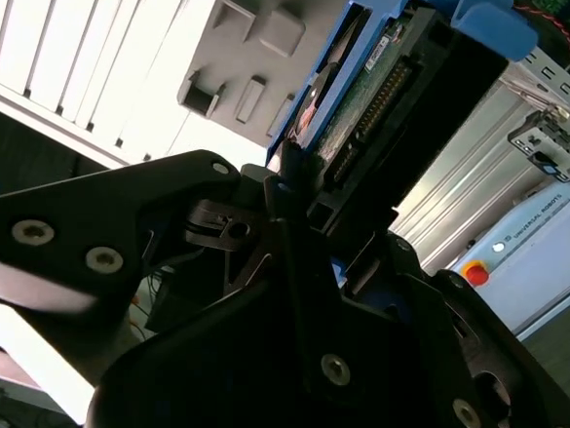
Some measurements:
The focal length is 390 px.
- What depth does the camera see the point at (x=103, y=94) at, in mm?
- 478 millimetres
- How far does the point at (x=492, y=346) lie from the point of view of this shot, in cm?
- 10.2 centimetres
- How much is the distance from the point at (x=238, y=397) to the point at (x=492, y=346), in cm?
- 7.5 centimetres
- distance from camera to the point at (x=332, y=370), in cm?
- 6.8 centimetres
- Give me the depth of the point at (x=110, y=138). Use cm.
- 50.8 centimetres
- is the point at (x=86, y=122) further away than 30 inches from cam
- nope
